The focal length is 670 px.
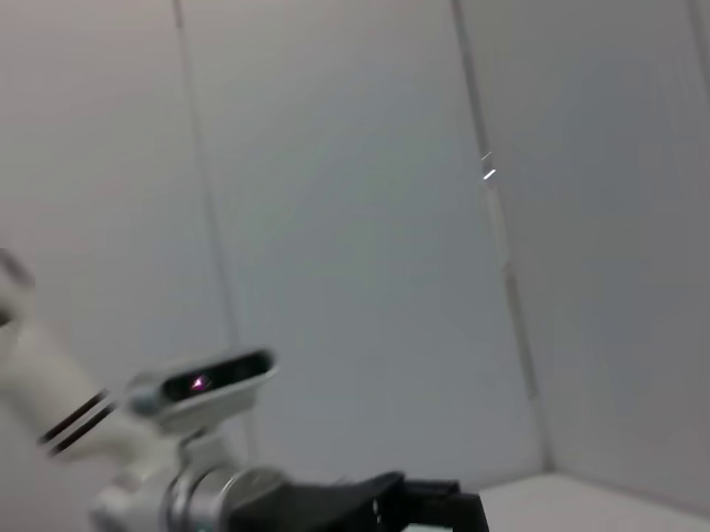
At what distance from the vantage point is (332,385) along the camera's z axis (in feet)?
2.96

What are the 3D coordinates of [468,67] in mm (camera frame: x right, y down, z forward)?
(153, -290, 975)

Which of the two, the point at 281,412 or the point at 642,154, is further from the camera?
the point at 281,412

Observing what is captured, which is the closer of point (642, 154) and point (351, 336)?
point (642, 154)

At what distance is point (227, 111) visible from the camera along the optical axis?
896 millimetres

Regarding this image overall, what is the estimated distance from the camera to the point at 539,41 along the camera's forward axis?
81.7 cm

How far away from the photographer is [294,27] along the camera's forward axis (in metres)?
0.93

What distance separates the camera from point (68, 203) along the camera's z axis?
82.5cm

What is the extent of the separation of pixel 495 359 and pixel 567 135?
337 millimetres

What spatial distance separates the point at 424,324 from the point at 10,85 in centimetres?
60.7

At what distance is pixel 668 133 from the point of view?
2.177ft

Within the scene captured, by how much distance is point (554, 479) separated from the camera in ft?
3.04

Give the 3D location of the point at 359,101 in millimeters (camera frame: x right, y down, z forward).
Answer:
(-4, -235, 948)

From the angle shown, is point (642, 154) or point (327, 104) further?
point (327, 104)

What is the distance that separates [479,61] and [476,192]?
7.15 inches

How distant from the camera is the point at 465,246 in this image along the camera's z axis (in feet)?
3.19

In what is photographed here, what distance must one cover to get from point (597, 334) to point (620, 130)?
9.76 inches

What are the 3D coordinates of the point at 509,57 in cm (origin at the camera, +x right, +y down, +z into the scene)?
(19.1, -27.3, 87.6)

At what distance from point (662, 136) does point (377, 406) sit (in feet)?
1.60

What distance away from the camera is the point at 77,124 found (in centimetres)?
83.8

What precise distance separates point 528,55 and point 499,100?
85mm
